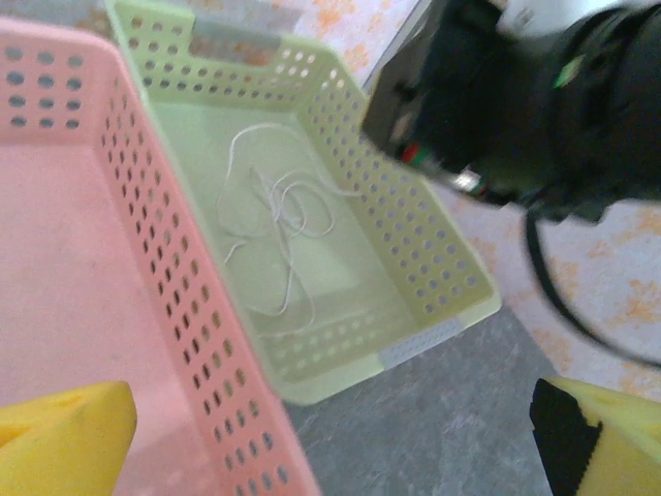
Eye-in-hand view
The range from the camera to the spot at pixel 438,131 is 15.4 cm.
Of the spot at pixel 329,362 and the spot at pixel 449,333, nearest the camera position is the spot at pixel 449,333.
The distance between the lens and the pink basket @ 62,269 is 23.7 cm.
